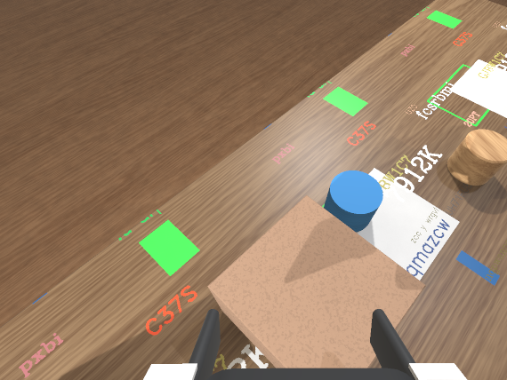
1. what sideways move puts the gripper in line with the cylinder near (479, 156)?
Right by 0.179 m.
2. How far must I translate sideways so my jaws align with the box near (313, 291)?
Right by 0.013 m.
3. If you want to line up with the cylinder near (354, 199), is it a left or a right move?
Right.
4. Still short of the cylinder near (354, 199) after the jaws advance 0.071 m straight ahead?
Yes.
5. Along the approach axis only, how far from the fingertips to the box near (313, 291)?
0.039 m.
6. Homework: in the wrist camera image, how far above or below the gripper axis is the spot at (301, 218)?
Up by 0.031 m.
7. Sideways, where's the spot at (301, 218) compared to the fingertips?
Right by 0.009 m.
